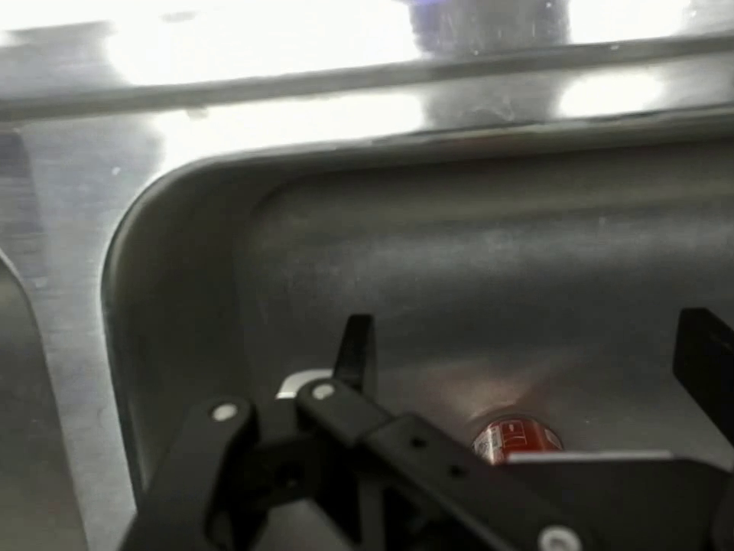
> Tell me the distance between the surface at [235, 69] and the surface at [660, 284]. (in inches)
9.0 inches
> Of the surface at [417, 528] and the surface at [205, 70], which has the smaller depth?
The surface at [417, 528]
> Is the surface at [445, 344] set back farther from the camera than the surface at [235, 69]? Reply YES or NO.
YES
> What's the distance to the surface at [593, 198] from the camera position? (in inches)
10.6 inches
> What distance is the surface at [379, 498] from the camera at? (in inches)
3.8 inches
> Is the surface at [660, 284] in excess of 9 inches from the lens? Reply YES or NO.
YES
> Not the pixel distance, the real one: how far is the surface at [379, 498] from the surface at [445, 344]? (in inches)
8.0 inches
